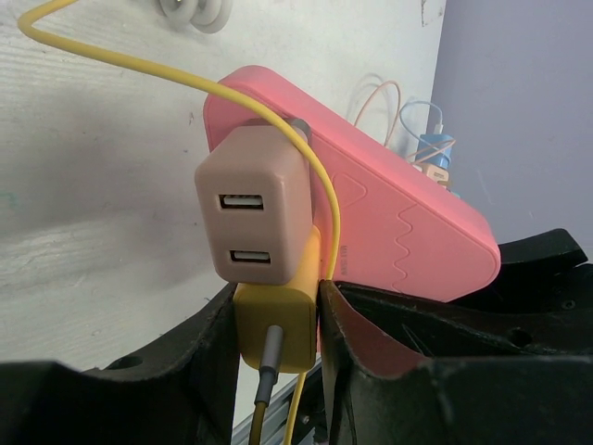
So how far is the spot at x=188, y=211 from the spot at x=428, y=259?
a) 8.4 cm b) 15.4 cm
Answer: b
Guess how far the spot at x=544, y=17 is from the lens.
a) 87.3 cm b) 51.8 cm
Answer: b
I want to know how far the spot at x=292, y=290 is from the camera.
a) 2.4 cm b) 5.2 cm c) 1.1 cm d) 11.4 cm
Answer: d
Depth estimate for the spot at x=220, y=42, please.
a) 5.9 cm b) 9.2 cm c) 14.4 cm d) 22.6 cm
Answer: d
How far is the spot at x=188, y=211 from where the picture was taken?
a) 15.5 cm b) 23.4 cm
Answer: b
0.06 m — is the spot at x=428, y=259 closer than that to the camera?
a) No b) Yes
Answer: a
